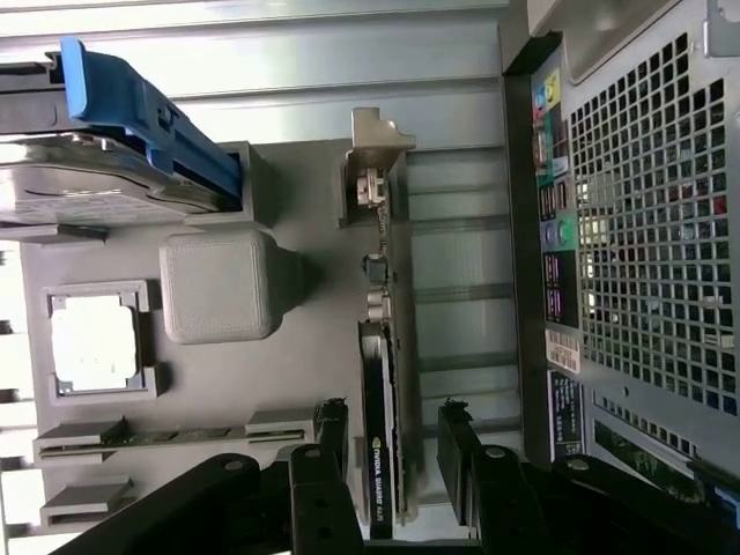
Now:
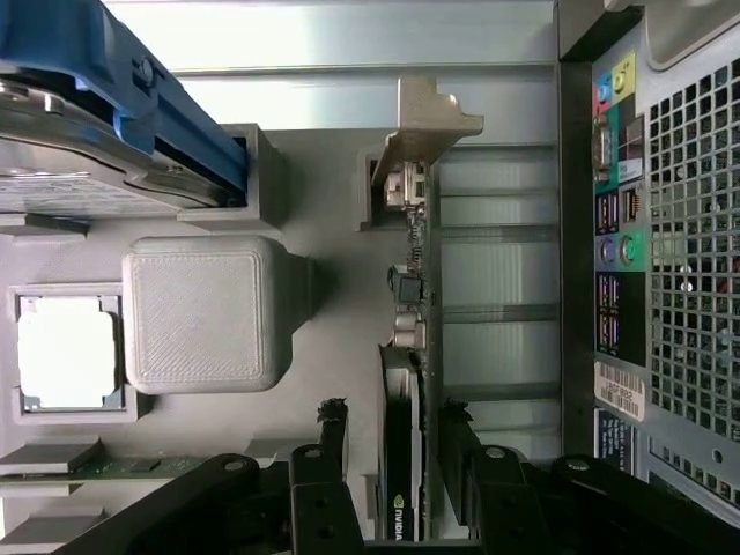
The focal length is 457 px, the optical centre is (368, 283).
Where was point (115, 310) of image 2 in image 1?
[133, 304]
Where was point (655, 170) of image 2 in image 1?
[576, 165]
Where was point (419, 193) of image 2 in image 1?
[380, 193]
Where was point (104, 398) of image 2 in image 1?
[127, 380]
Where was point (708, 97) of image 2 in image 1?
[605, 107]
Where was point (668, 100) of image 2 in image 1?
[581, 108]
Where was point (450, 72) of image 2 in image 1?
[413, 86]
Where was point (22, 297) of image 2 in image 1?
[53, 297]
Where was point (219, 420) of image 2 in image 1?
[226, 395]
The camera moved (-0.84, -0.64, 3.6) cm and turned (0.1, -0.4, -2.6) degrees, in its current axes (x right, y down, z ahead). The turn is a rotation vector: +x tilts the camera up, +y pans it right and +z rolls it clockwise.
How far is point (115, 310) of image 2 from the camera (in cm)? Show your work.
In image 1: (133, 304)
Lens distortion: small
Corrected for the turn = (133, 304) rotated by (-0.1, 0.4, 2.6) degrees = (136, 294)
Disparity in x = 136 - 115 = 21 px
Pixels from centre = 136 - 368 = -232 px
Depth = (focal length * move right - pixels from centre * move ahead) / disparity = (457 * (-0.84) - (-232) * 3.6) / 21 = (-383.88 - (-835.2)) / 21 = 451.32 / 21 = 21.5 cm
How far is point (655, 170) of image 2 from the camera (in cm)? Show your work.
In image 1: (576, 165)
Lens distortion: small
Corrected for the turn = (576, 165) rotated by (-0.1, 0.4, 2.6) degrees = (585, 175)
Disparity in x = 585 - 655 = -70 px
Pixels from centre = 585 - 368 = 217 px
Depth = (focal length * move right - pixels from centre * move ahead) / disparity = (457 * (-0.84) - 217 * 3.6) / (-70) = (-383.88 - 781.2) / (-70) = -1165.08 / (-70) = 16.6 cm
